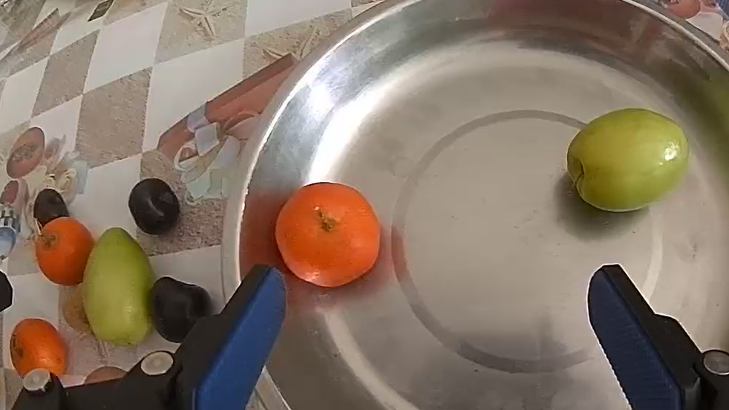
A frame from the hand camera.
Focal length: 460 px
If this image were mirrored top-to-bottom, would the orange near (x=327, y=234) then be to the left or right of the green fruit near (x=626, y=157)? left
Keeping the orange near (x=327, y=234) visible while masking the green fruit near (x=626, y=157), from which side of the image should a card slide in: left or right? right
